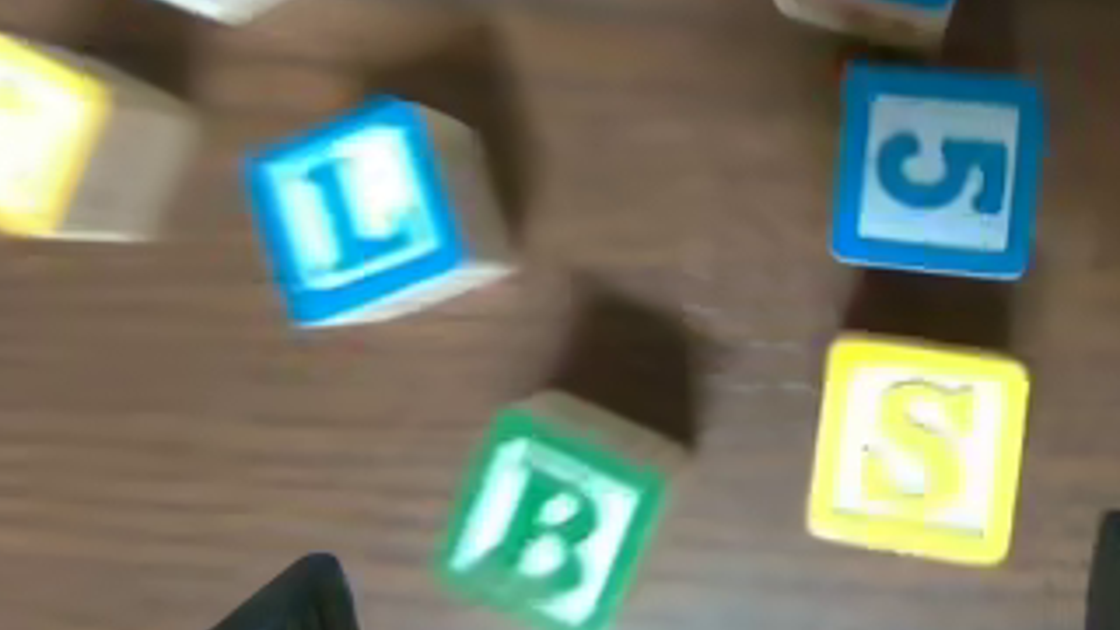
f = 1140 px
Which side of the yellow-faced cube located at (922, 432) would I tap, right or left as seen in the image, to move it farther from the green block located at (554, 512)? Left.
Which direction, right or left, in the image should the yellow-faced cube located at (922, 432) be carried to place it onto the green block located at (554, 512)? Left.
